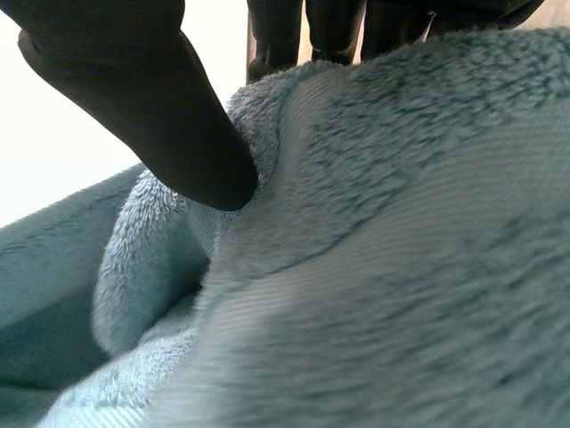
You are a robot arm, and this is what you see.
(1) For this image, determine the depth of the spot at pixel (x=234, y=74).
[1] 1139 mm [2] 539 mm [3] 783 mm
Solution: 3
